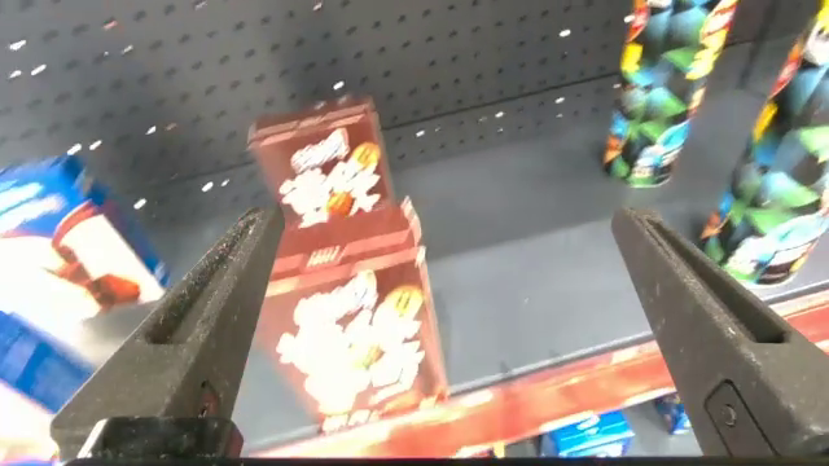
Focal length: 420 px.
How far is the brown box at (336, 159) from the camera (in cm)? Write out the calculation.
Physical size ~ 8.8 cm
Edges: (265, 176), (383, 148)
Apparent size = sqrt((383 - 265)**2 + (176 - 148)**2) = 121 px
Distance from the camera = focal length * physical size / apparent size = 420 * 8.8 / 121 = 30.5 cm
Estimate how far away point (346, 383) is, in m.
0.250
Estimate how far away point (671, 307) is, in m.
0.095
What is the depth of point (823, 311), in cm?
31.5
